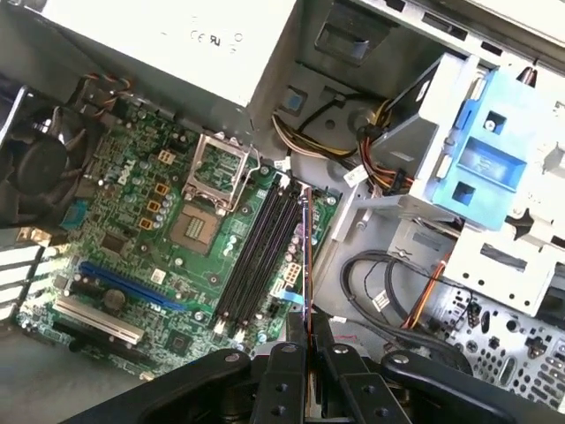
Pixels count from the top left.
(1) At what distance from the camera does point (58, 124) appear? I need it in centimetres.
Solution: Depth: 24.1 centimetres.
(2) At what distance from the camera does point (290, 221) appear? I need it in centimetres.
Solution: Depth: 33.8 centimetres.
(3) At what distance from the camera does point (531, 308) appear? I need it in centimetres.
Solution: Depth: 20.3 centimetres.
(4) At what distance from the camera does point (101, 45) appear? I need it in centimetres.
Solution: Depth: 20.3 centimetres.
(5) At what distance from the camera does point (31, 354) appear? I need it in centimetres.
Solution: Depth: 31.5 centimetres.
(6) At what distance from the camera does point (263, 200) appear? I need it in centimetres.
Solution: Depth: 34.2 centimetres.
